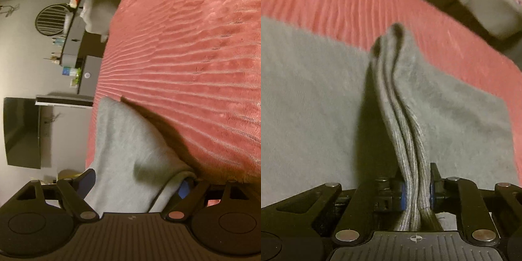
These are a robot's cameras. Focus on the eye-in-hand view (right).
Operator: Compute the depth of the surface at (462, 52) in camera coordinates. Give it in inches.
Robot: 20.7 inches
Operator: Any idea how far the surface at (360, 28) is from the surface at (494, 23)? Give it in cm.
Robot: 138.5 centimetres
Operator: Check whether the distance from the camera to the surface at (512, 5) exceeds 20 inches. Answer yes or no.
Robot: yes
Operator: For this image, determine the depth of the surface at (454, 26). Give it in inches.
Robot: 23.4 inches
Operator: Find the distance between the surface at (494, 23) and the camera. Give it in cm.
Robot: 135.9 centimetres
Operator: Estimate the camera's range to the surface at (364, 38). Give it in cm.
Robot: 33.1 centimetres
